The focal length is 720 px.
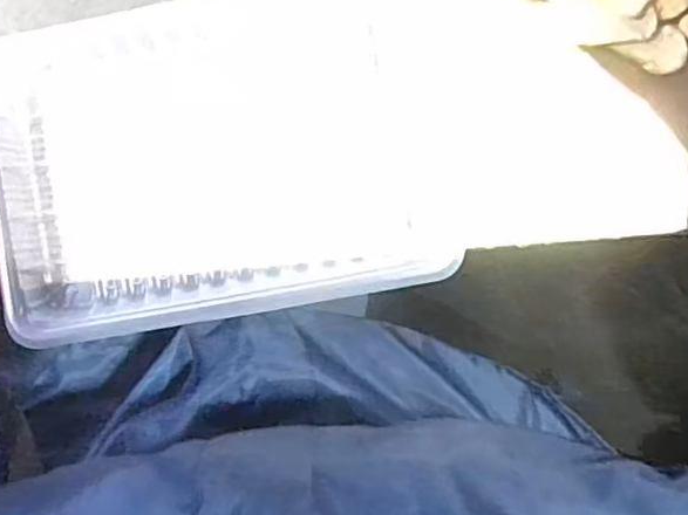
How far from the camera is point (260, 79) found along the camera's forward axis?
0.346 meters

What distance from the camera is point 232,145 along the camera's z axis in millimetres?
348

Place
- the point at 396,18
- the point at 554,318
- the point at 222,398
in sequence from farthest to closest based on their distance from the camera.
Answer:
the point at 554,318
the point at 396,18
the point at 222,398

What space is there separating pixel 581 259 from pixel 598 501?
0.223 meters

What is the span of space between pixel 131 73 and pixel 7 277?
11.5 centimetres

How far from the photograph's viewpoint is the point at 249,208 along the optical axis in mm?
350

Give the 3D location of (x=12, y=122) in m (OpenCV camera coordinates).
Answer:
(-0.161, -0.066, 0.326)

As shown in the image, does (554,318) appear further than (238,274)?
Yes

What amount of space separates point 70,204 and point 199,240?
0.223 feet

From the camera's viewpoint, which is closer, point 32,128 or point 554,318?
point 32,128

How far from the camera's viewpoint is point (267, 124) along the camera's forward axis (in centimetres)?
34.8

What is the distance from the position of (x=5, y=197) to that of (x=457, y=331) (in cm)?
24.3

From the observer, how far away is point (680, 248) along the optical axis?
416 mm

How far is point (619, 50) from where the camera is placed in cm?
34.8

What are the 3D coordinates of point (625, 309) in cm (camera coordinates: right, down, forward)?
(14.4, 2.4, 41.9)

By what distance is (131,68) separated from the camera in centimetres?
33.8

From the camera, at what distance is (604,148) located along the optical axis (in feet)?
1.172

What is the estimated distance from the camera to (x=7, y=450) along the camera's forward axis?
1.155 feet

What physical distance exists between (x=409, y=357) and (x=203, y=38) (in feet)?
0.605

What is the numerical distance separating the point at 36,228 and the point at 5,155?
1.54 inches

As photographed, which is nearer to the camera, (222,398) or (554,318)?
(222,398)

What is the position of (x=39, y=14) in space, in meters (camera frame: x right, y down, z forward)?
(-0.157, -0.125, 0.340)

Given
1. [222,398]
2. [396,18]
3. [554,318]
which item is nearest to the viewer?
[222,398]
